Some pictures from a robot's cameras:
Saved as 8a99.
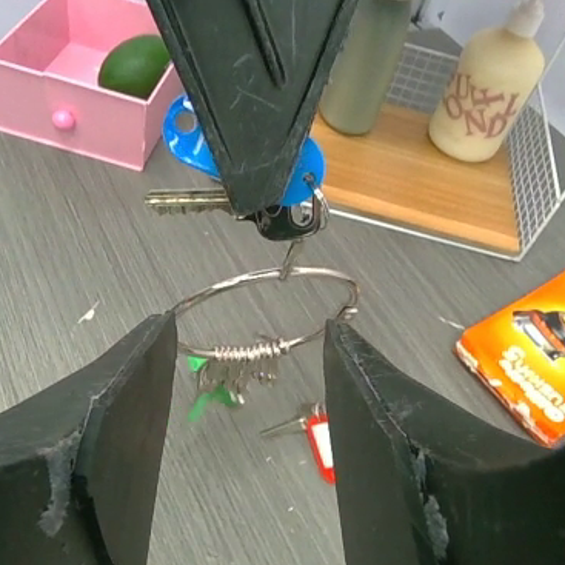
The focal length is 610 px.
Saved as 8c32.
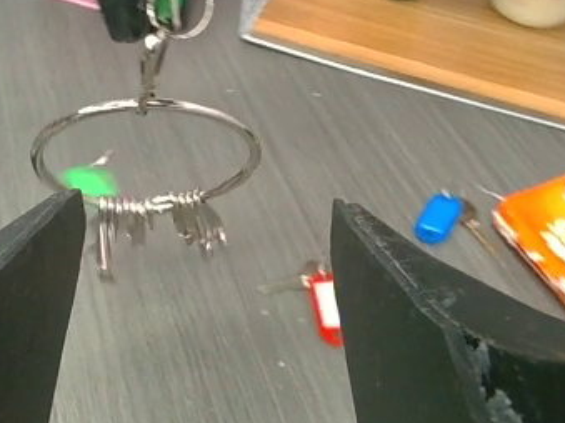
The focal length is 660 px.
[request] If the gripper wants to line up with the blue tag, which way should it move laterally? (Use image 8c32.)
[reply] Right
